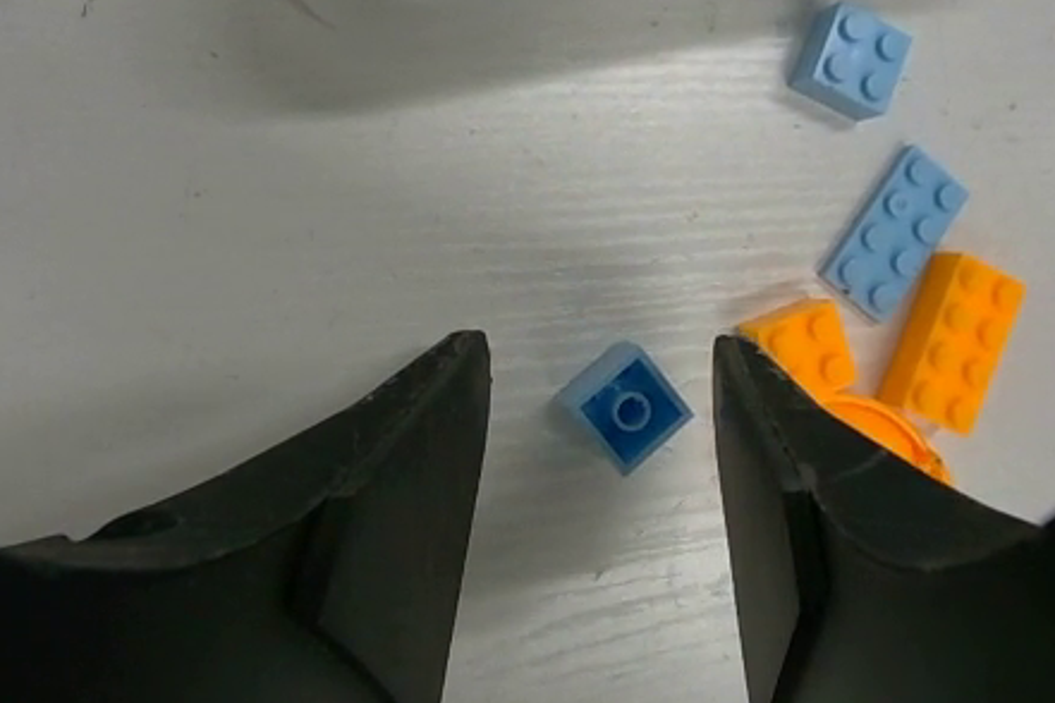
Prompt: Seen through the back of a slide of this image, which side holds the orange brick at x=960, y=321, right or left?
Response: left

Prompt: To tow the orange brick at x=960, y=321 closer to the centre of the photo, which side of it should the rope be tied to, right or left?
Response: left

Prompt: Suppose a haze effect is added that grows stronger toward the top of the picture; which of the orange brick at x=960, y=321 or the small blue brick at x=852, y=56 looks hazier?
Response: the small blue brick

